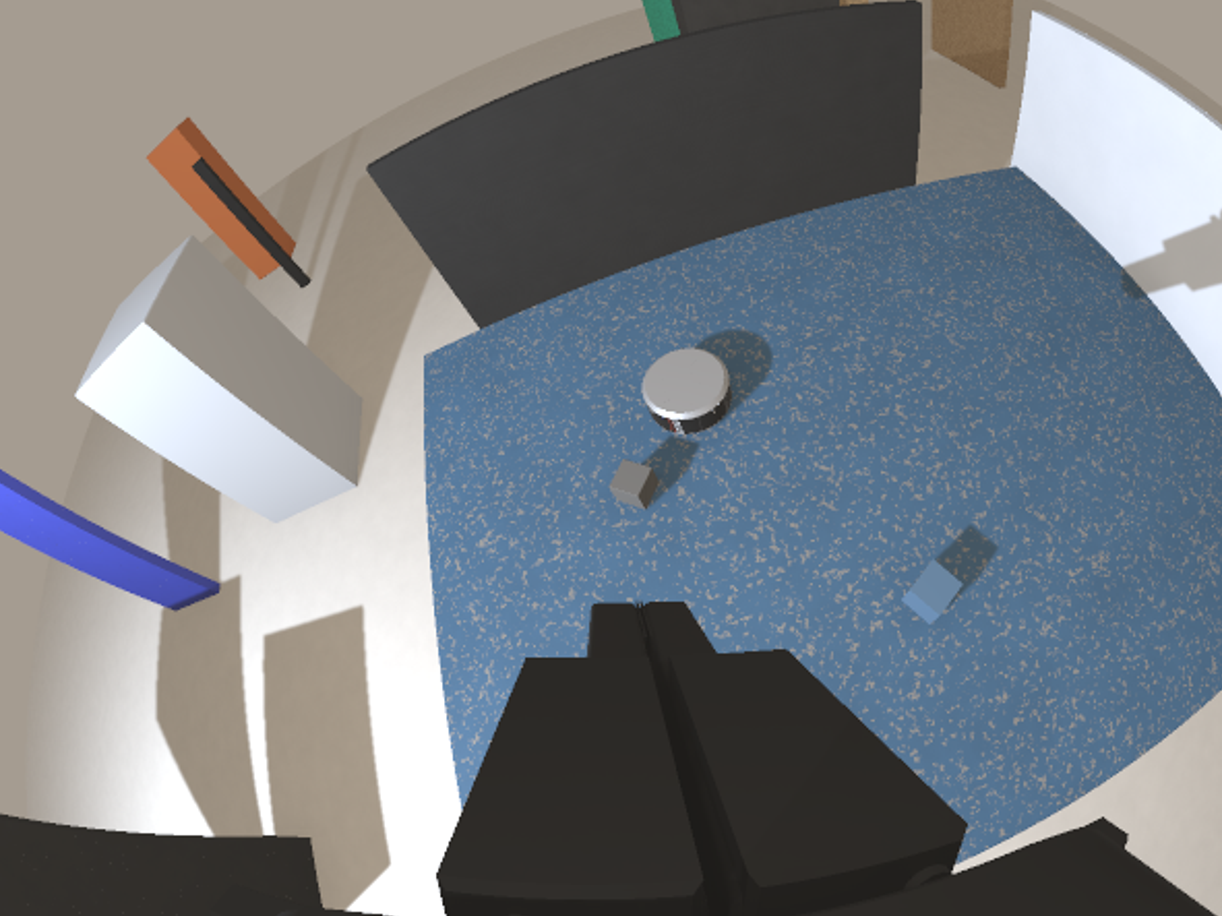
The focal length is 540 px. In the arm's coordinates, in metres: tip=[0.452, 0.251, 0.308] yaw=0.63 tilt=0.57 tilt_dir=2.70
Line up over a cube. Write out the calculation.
Cube: pixel (931, 592)
Spot straight below the gripper: (725, 696)
Gap right in the image: about 0.170 m
Gap up in the image: about 0.053 m
Image right, in the arm's axes = (cos(yaw), sin(yaw)) = (cos(0.63), sin(0.63)) = (0.808, 0.589)
Image up, in the arm's axes = (-sin(yaw), cos(yaw)) = (-0.589, 0.808)
Move = gap right * image right + gap up * image up = 0.170 * (0.808, 0.589) + 0.053 * (-0.589, 0.808) = (0.106, 0.143) m
Goal = tip + move = (0.452, 0.251) + (0.106, 0.143) = (0.558, 0.394) m
Length of the move = sqrt(0.106^2 + 0.143^2) = 0.178 m
Lined up already (within 0.02 m)? 0.178 >= 0.02, so no
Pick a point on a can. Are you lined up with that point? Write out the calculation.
Can: pixel (687, 391)
Spot straight below the gripper: (725, 696)
Gap right in the image: about -0.005 m
Gap up in the image: about 0.271 m
Image right, in the arm's axes = (cos(yaw), sin(yaw)) = (cos(0.63), sin(0.63)) = (0.808, 0.589)
Image up, in the arm's axes = (-sin(yaw), cos(yaw)) = (-0.589, 0.808)
Move = gap right * image right + gap up * image up = -0.005 * (0.808, 0.589) + 0.271 * (-0.589, 0.808) = (-0.164, 0.216) m
Goal = tip + move = (0.452, 0.251) + (-0.164, 0.216) = (0.288, 0.467) m
Length of the move = sqrt((-0.164)^2 + 0.216^2) = 0.271 m
Lined up (within 0.02 m)? 0.271 >= 0.02, so no
